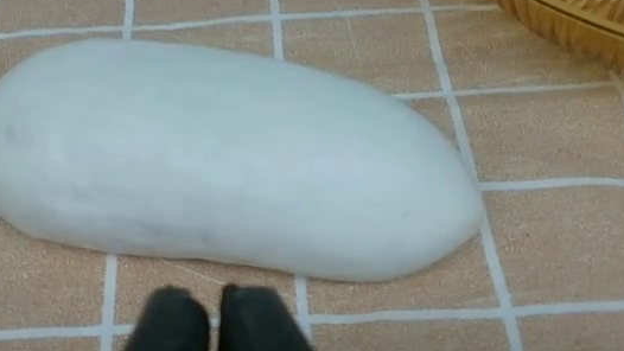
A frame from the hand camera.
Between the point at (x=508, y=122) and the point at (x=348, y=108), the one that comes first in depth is the point at (x=348, y=108).
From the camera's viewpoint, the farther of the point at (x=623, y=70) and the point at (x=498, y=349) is the point at (x=623, y=70).
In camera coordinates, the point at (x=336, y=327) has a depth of 258 mm.
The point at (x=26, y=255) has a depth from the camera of 268 mm.
